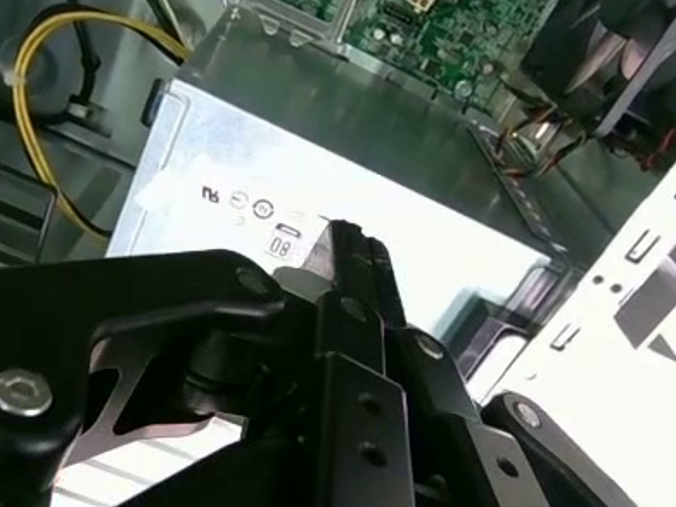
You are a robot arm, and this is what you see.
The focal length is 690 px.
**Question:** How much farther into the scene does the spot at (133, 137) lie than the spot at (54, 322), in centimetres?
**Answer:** Roughly 27.8 cm

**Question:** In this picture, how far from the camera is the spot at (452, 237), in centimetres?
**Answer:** Roughly 22.5 cm

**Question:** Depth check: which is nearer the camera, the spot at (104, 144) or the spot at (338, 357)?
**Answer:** The spot at (338, 357)

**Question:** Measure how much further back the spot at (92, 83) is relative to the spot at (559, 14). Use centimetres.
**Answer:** Roughly 7.3 cm

